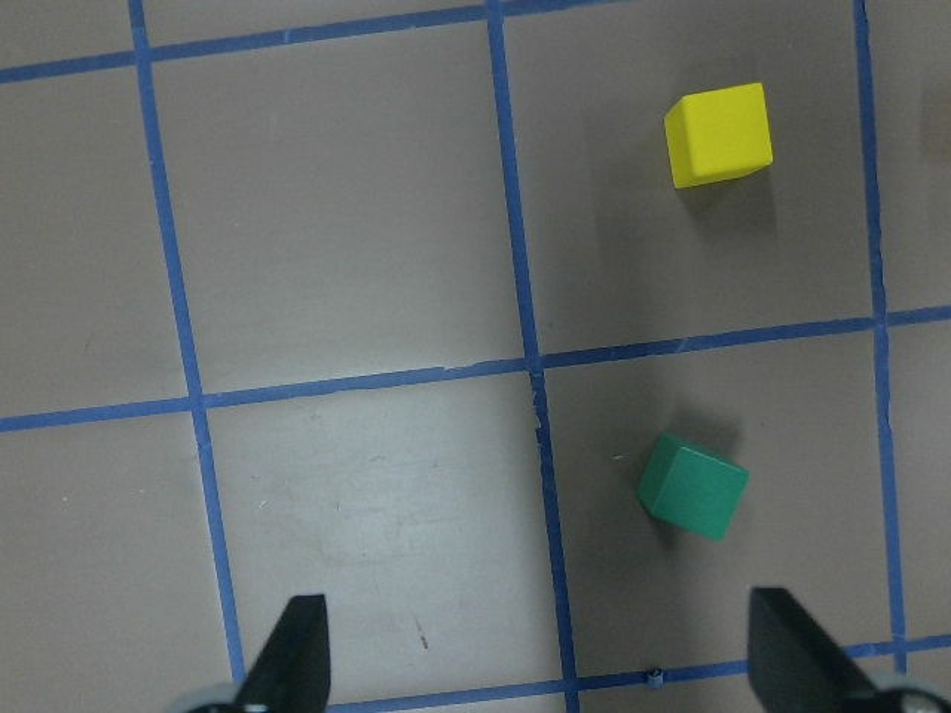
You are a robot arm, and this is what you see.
Can you tell whether the green cube located at (691, 489) is broader than 10 centimeters? True or false?

false

Let me know the depth of the green cube located at (691, 489). In centimetres, please.

44.7 centimeters

